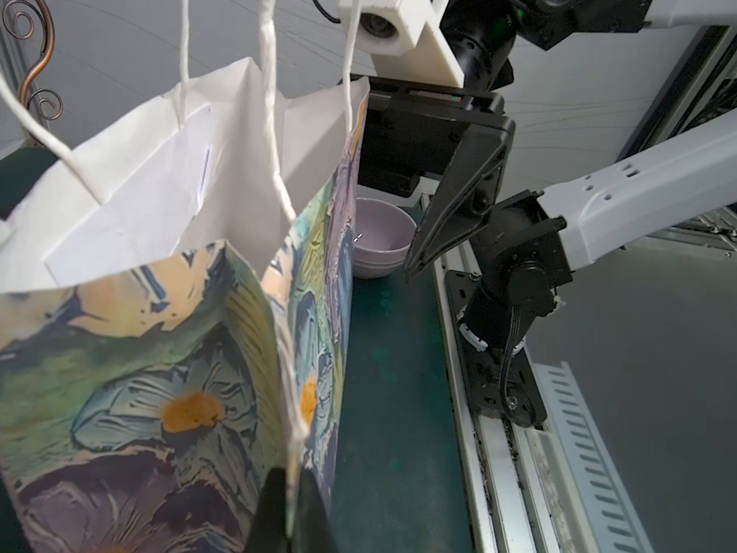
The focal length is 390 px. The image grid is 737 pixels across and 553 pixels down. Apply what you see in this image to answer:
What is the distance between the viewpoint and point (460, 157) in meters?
0.225

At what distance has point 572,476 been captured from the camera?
0.378 metres

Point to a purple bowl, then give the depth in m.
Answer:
(382, 234), 0.540 m

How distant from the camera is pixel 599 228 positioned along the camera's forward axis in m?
0.375

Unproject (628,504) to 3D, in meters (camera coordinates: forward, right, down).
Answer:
(0.372, 0.205, 0.174)

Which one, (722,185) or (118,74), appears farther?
(118,74)

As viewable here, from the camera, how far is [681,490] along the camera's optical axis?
15.56 inches

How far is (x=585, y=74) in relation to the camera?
2.033 feet

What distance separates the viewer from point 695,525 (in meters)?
0.373

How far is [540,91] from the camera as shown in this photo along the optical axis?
2.064ft

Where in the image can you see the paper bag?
(124,370)

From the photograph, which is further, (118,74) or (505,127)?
(118,74)

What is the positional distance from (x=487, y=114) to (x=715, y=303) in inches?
22.36

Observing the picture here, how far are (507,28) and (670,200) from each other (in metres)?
0.206

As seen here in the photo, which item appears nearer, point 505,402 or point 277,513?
point 277,513

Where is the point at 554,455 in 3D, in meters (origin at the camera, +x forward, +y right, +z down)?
(0.388, 0.157, 0.147)

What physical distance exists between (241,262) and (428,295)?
450 mm

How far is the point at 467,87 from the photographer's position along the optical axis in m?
0.241

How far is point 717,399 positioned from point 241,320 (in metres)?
0.565
